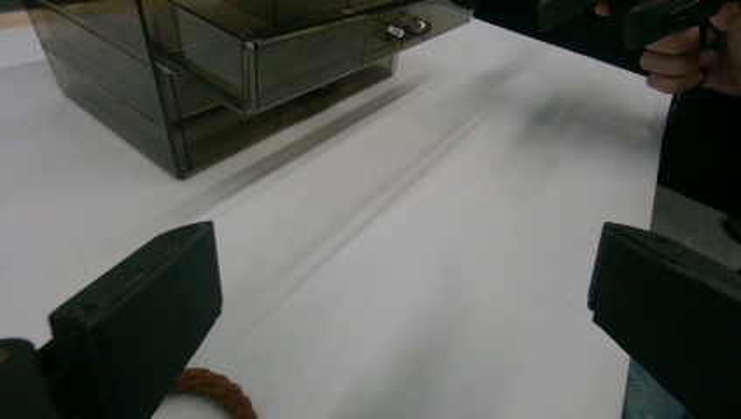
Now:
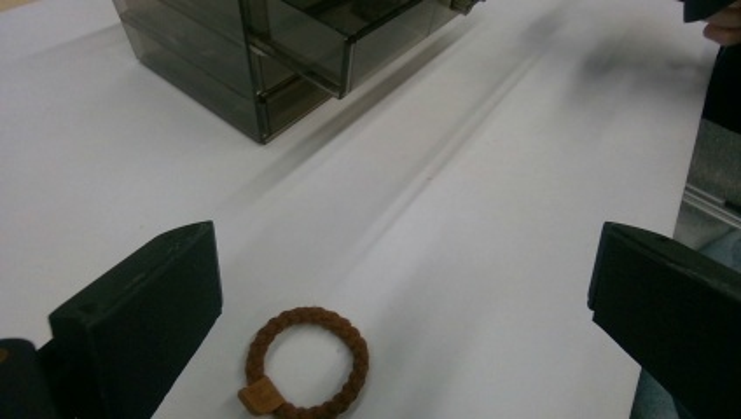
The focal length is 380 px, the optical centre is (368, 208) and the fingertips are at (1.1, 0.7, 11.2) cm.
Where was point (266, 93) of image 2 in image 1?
[183, 122]
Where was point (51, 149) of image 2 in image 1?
out of view
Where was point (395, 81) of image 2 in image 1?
[341, 124]
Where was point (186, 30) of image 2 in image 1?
[98, 52]
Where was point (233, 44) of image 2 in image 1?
[139, 62]
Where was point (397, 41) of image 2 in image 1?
[324, 70]
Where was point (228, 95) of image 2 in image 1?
[141, 122]
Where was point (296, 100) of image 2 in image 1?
[226, 138]
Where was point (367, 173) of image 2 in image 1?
[296, 214]
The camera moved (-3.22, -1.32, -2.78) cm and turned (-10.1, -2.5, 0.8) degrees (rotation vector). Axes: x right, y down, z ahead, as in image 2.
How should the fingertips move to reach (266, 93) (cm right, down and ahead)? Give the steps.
In image 1: (183, 122)
Lens distortion: small
With the camera's turn undone = (183, 122) rotated by (10.1, 2.5, -0.8) degrees = (192, 53)
Disparity in x = 192 - 266 = -74 px
Pixels from centre = 192 - 368 = -176 px
Depth = (focal length · move right - pixels from centre · move ahead) / disparity = (380 · (-3.22) - (-176) · (-2.78)) / (-74) = (-1223.6 - 489.28) / (-74) = -1712.88 / (-74) = 23.1 cm
Right of the camera = (x - centre x) · depth / focal length = (266 - 368) · 23.1 / 380 = -6.2 cm
Down from the camera = (y - centre y) · depth / focal length = (93 - 208) · 23.1 / 380 = -7.0 cm
From the fingertips = (right, down, depth) - fingertips = (-6.2, -7.0, 23.1) - (1.1, 0.7, 11.2) = (-7.3, -7.7, 11.9) cm
Between the fingers? no
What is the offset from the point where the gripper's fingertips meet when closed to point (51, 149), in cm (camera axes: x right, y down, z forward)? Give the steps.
In image 1: out of view, so can't triangulate
Depth ≈ 22.8 cm
Right of the camera ≈ -19.3 cm
Down from the camera ≈ -3.6 cm
From the fingertips = (right, down, depth) - fingertips = (-19.3, -3.6, 22.8) - (1.1, 0.7, 11.2) = (-20.4, -4.3, 11.6) cm
Between the fingers? no
